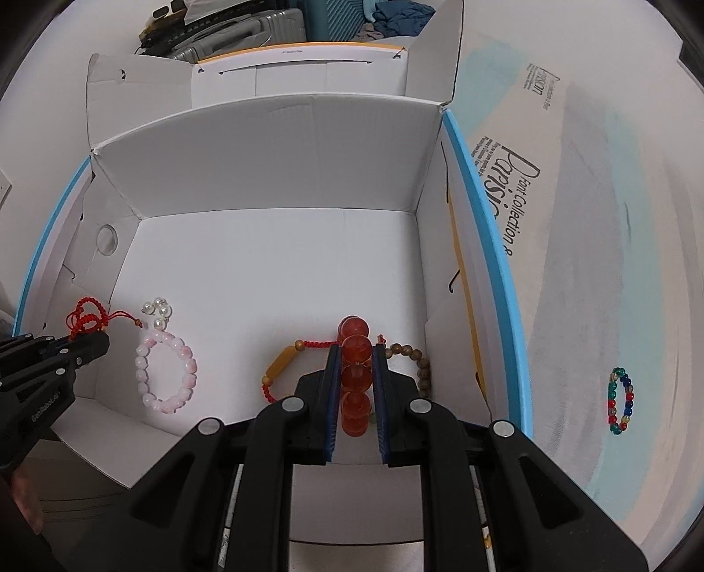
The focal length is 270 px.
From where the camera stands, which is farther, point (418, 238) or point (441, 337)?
point (418, 238)

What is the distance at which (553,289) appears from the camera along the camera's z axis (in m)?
0.23

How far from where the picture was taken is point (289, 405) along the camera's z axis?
2.89 inches

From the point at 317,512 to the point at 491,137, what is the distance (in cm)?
49.9

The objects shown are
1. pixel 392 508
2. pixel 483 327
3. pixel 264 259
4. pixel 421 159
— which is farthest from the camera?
pixel 264 259

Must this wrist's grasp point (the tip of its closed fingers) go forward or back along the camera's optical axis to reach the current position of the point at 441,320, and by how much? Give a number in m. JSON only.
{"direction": "forward", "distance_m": 0.045}

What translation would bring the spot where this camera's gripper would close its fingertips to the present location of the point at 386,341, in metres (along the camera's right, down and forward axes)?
(0.019, 0.005, 0.073)

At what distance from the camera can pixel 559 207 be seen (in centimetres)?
27.9

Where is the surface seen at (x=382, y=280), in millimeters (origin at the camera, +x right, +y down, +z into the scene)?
(19, -5, 225)

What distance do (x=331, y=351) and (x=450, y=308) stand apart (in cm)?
8.0

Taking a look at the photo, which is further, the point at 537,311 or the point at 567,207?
the point at 567,207

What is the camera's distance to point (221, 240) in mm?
237

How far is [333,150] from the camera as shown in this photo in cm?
19.5

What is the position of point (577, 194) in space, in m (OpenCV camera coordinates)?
(0.335, -0.142, 0.297)

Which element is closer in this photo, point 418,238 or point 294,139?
point 294,139

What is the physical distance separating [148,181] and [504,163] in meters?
0.44

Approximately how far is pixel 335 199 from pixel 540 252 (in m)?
0.22

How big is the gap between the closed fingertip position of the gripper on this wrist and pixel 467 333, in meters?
0.06

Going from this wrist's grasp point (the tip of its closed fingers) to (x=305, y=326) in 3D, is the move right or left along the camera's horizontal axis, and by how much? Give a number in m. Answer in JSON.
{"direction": "left", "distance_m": 0.043}

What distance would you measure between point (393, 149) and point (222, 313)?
19.2 centimetres

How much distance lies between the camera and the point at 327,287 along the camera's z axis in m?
0.22

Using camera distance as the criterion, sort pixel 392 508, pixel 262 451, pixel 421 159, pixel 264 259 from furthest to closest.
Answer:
pixel 264 259
pixel 421 159
pixel 392 508
pixel 262 451

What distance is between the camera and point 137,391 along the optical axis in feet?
0.56

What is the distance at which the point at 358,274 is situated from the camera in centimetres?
22.6

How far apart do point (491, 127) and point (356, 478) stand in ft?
1.63

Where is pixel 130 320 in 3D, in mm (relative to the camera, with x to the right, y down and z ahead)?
(-229, 34, 197)

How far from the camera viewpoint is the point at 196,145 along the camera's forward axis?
176 millimetres
